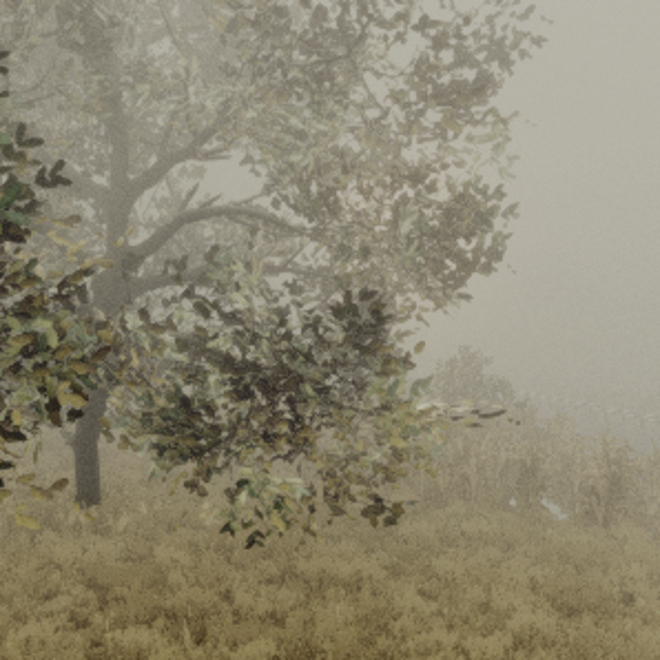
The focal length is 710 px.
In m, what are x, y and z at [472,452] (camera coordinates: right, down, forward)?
(3.09, 2.74, 15.08)

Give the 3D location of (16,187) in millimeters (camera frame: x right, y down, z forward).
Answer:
(-1700, -745, 3970)

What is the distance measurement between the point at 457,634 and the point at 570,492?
353 inches

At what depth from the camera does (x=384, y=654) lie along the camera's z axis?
751 cm

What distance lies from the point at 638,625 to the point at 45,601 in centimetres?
745

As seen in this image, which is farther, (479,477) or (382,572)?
(479,477)

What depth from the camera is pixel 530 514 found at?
1356 cm

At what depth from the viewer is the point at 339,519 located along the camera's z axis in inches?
507

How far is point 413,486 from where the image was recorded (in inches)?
638

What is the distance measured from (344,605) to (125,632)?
2476 mm

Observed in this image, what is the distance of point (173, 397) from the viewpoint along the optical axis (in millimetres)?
8405

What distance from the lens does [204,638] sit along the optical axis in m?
7.30

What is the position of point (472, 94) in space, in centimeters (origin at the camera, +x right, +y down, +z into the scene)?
(155, -248, 795)

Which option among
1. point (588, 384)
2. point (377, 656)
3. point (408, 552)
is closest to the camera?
point (377, 656)

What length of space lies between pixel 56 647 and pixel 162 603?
1.21 m

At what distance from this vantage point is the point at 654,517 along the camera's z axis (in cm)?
1535

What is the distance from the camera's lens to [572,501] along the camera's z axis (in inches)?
611

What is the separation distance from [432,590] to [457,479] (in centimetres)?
553

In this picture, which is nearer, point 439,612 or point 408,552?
point 439,612

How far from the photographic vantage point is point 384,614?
8.59m

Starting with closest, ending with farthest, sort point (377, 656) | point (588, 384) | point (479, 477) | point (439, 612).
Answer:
1. point (377, 656)
2. point (439, 612)
3. point (479, 477)
4. point (588, 384)

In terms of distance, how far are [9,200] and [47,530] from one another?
26.5ft

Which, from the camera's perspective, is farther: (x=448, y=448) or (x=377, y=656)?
(x=448, y=448)
